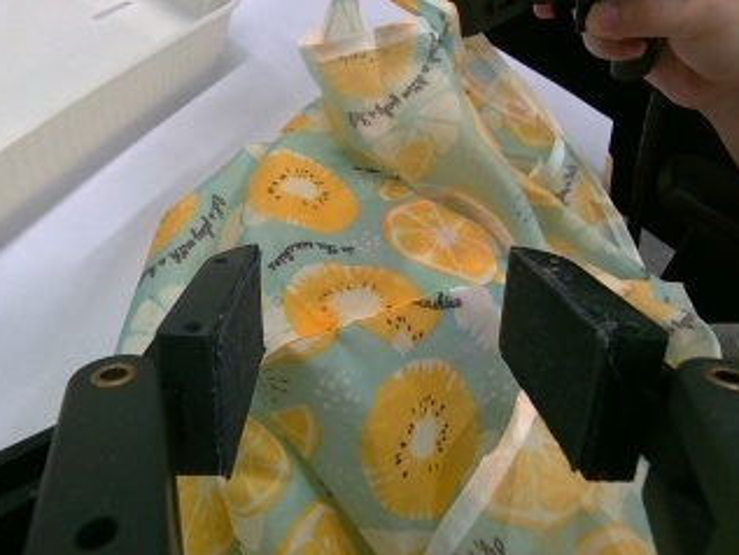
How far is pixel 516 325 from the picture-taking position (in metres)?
0.098

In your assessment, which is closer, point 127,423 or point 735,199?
point 127,423

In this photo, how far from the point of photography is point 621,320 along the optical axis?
74 millimetres

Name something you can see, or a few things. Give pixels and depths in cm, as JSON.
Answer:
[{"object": "fruit-patterned cloth", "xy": [388, 348], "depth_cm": 15.2}]

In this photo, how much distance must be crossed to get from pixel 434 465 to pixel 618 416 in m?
0.085

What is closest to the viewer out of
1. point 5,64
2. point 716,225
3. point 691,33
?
point 5,64

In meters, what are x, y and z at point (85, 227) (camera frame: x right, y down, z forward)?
(-0.130, -0.023, 0.222)

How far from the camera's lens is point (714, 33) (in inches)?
11.28

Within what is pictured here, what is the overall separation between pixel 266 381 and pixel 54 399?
9.6 cm

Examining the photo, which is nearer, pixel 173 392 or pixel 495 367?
pixel 173 392

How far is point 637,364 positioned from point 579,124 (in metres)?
0.452

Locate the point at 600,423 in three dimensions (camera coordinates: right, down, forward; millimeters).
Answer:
(32, 21, 74)

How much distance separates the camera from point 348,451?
14.1 cm

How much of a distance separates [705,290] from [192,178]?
418 millimetres

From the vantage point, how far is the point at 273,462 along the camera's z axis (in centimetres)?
14.3

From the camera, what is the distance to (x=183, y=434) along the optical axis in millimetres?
74

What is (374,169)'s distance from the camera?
0.675ft

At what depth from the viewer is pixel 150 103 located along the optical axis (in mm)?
274
